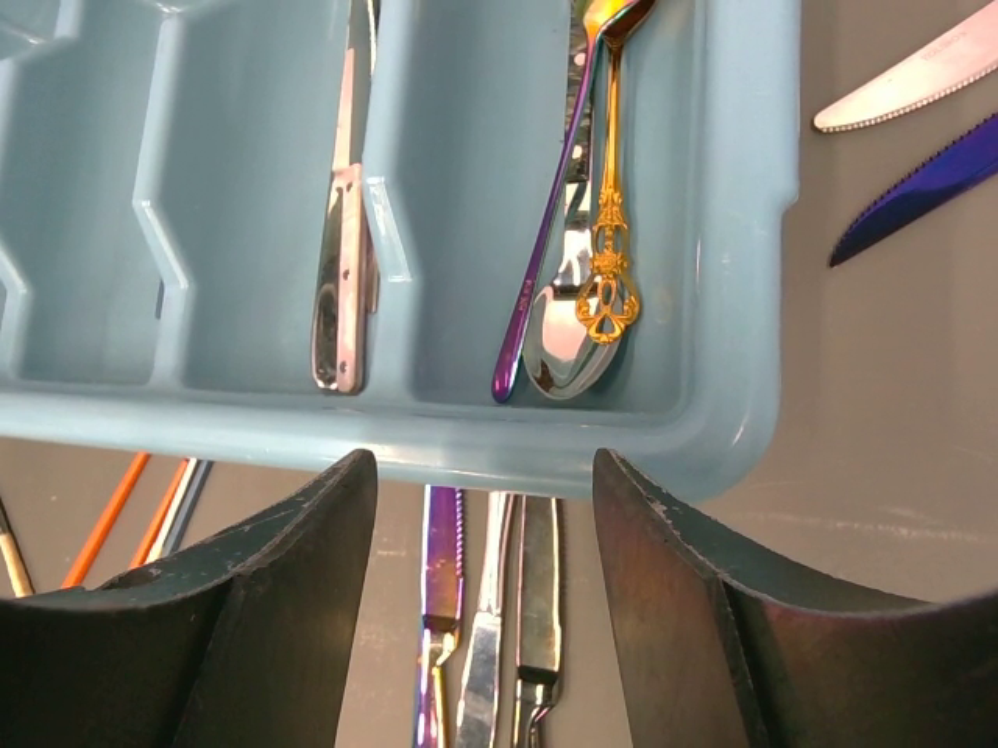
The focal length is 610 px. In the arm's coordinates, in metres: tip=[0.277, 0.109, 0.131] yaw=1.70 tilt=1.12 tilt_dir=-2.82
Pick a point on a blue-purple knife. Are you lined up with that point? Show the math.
Blue-purple knife: pixel (969, 159)
Spot straight below the gripper: (522, 469)
Gap right in the picture ~ 0.148 m
Gap up in the picture ~ 0.116 m
Picture right, in the arm's axes = (cos(yaw), sin(yaw)) = (cos(1.70), sin(1.70)) = (-0.129, 0.992)
Picture up, in the arm's axes = (-sin(yaw), cos(yaw)) = (-0.992, -0.129)
Move = gap right * picture right + gap up * picture up = 0.148 * (-0.129, 0.992) + 0.116 * (-0.992, -0.129) = (-0.134, 0.132) m
Target = tip + move = (0.277, 0.109) + (-0.134, 0.132) = (0.143, 0.241) m
Length of the move = sqrt((-0.134)**2 + 0.132**2) = 0.188 m
Lined up (within 0.02 m)? 0.188 >= 0.02, so no
